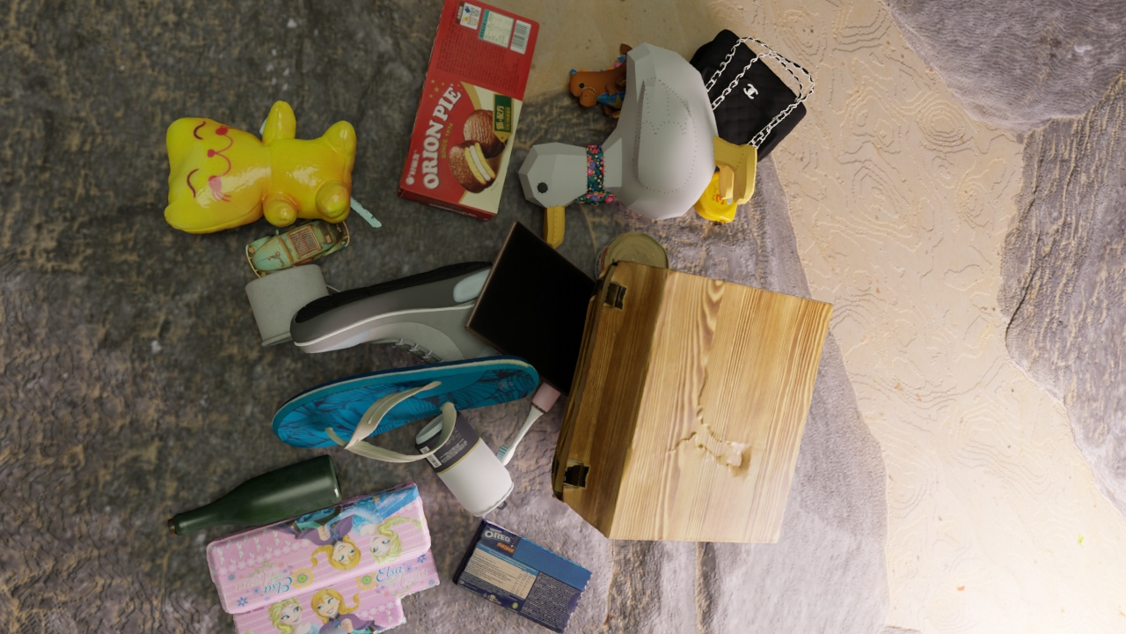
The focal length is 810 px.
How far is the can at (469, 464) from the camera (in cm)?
92.3
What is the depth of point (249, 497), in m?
0.837
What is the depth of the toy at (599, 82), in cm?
100.0
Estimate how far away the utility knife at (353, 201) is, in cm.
91.2
